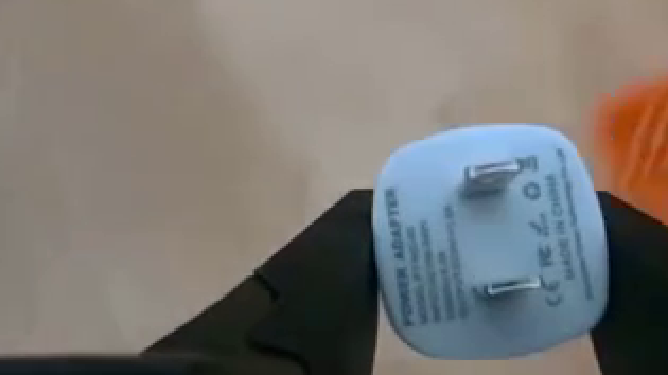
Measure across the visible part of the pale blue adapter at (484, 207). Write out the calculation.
True size ≈ 3.1 cm
Endpoints: (473, 126), (506, 356)
Size in the image = sqrt((506 - 473)^2 + (356 - 126)^2) = 232 px
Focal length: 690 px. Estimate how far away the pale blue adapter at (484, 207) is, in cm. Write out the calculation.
Depth = focal length * true size / size in the image = 690 * 3.1 / 232 = 9.2 cm
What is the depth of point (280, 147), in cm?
23.9
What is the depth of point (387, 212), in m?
0.093
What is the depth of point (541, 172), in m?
0.093
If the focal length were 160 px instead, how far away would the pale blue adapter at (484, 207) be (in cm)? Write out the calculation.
Depth = focal length * true size / size in the image = 160 * 3.1 / 232 = 2.1 cm
